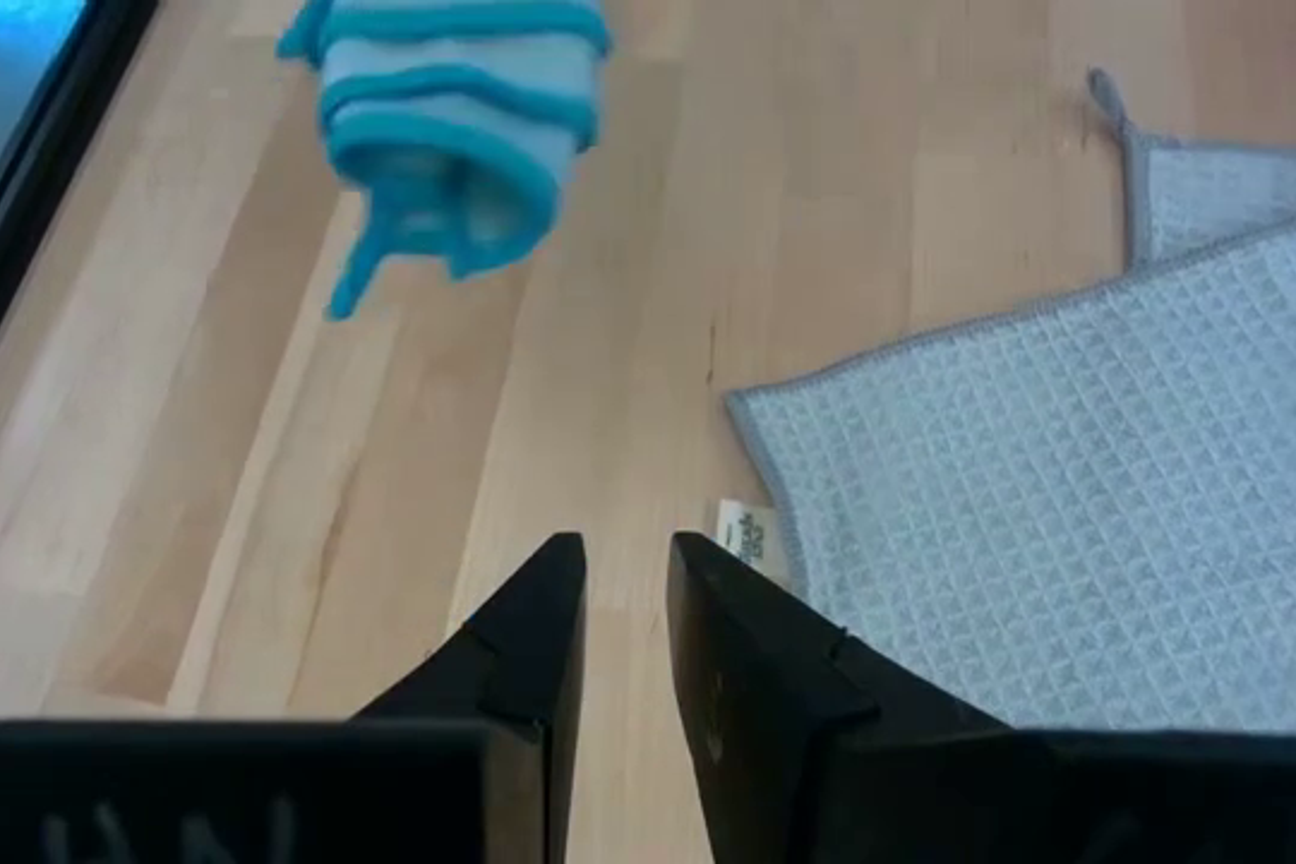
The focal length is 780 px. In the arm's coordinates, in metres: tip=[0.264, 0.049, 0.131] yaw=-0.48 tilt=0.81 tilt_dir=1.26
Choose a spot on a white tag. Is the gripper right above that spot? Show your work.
White tag: at (747, 524)
Spot straight below the gripper: (674, 698)
Error right in the picture ≈ 0.026 m
Error up in the picture ≈ 0.053 m
Picture right, in the arm's axes = (cos(yaw), sin(yaw)) = (cos(-0.48), sin(-0.48)) = (0.887, -0.462)
Picture up, in the arm's axes = (-sin(yaw), cos(yaw)) = (0.462, 0.887)
Move = error right · picture right + error up · picture up = 0.026 · (0.887, -0.462) + 0.053 · (0.462, 0.887) = (0.048, 0.035) m
Target = tip + move = (0.264, 0.049) + (0.048, 0.035) = (0.312, 0.084) m
Distance to move = √(0.048² + 0.035²) = 0.059 m
Lined up (within 0.02 m)? 0.059 ≥ 0.02, so no
